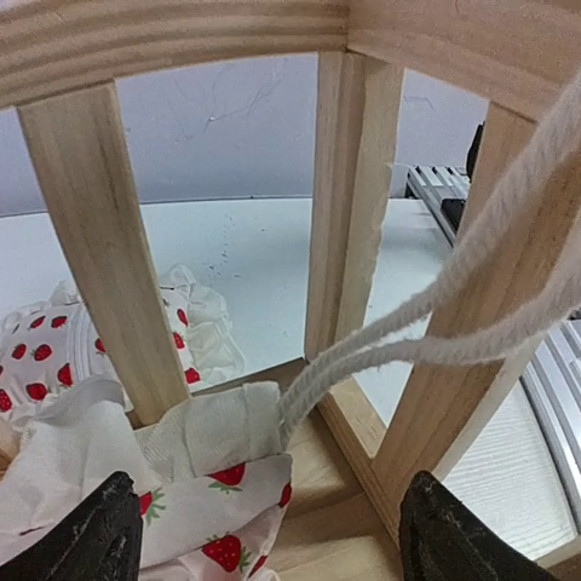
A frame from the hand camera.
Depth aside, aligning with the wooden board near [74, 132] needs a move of 4.6 centimeters to the left and 8.3 centimeters up.
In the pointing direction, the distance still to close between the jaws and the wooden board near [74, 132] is 2.9 centimeters.
